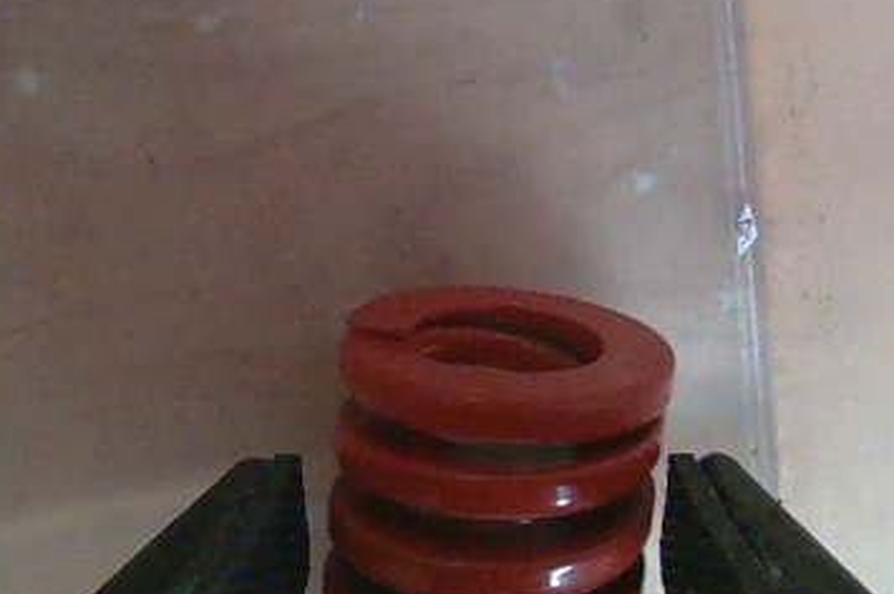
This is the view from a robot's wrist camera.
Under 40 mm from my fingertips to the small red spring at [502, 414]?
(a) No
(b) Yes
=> b
